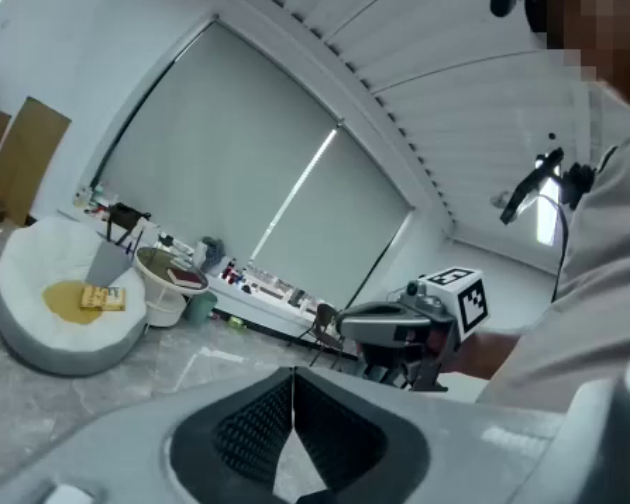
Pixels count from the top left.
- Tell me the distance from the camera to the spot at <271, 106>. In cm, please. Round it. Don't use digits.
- one hundred eighty-six centimetres
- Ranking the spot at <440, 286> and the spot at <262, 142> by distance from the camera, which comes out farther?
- the spot at <262, 142>
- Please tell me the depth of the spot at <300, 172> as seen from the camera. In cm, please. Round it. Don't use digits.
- two hundred nineteen centimetres
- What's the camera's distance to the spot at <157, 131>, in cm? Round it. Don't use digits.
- one hundred forty-seven centimetres
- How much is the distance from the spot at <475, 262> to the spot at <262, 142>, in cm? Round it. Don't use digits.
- three hundred forty-two centimetres
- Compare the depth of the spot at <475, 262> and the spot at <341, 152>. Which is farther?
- the spot at <475, 262>
